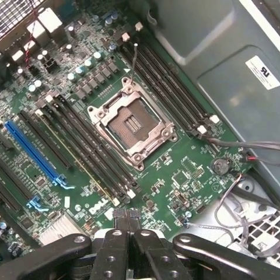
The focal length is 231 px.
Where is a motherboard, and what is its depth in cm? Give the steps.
Location: (106, 135)
Edges: (0, 237), (183, 73)
Apparent size = √((183 - 0)² + (237 - 73)²) = 246 px
True size ≈ 30.7 cm
Depth = focal length · true size / apparent size = 231 · 30.7 / 246 = 28.8 cm
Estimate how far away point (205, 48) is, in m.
0.225
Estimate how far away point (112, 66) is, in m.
0.279
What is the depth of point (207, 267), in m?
0.091
